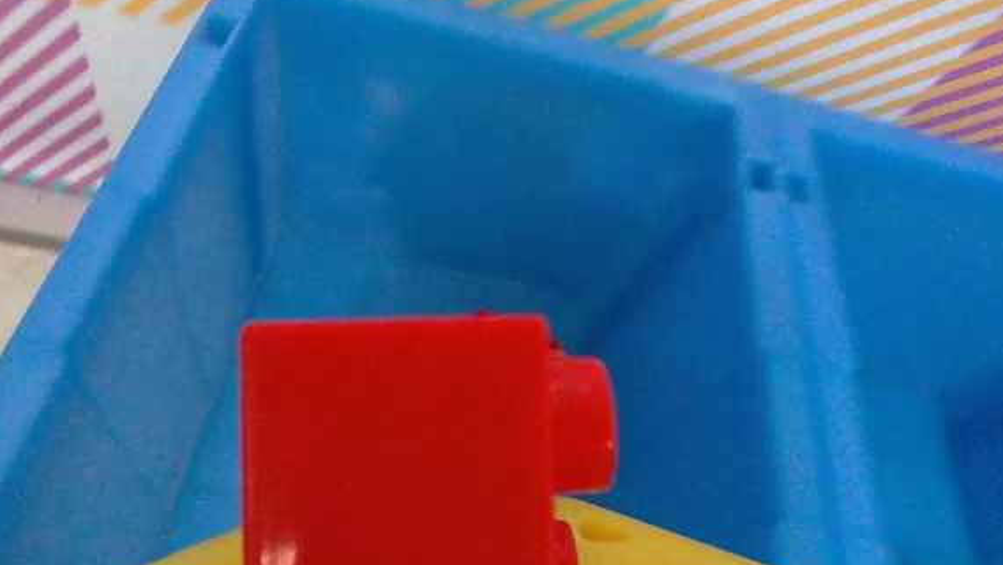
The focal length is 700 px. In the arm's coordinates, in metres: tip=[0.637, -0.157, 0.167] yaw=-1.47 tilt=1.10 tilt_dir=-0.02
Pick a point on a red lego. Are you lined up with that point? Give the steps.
Red lego: at (412, 445)
Spot straight below the gripper: (446, 534)
Error right in the image ~ -0.013 m
Error up in the image ~ -0.006 m (as if seen from straight overhead; perspective puts the point's pixel above the landing spot)
Image right, in the arm's axes = (cos(yaw), sin(yaw)) = (cos(-1.47), sin(-1.47)) = (0.101, -0.995)
Image up, in the arm's axes = (-sin(yaw), cos(yaw)) = (0.995, 0.101)
Move = error right * image right + error up * image up = -0.013 * (0.101, -0.995) + (-0.006) * (0.995, 0.101) = (-0.007, 0.012) m
New position = tip + move = (0.637, -0.157) + (-0.007, 0.012) = (0.630, -0.145) m
Length of the move = sqrt((-0.007)**2 + 0.012**2) = 0.014 m
Lined up (within 0.02 m)? 0.014 < 0.02, so yes
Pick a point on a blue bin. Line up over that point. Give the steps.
Blue bin: at (350, 147)
Spot straight below the gripper: (446, 534)
Error right in the image ~ -0.015 m
Error up in the image ~ 0.138 m
Image right, in the arm's axes = (cos(yaw), sin(yaw)) = (cos(-1.47), sin(-1.47)) = (0.101, -0.995)
Image up, in the arm's axes = (-sin(yaw), cos(yaw)) = (0.995, 0.101)
Move = error right * image right + error up * image up = -0.015 * (0.101, -0.995) + 0.138 * (0.995, 0.101) = (0.136, 0.029) m
New position = tip + move = (0.637, -0.157) + (0.136, 0.029) = (0.773, -0.128) m
Length of the move = sqrt(0.136**2 + 0.029**2) = 0.139 m
Lined up to begin with (within 0.02 m)? 0.139 >= 0.02, so no
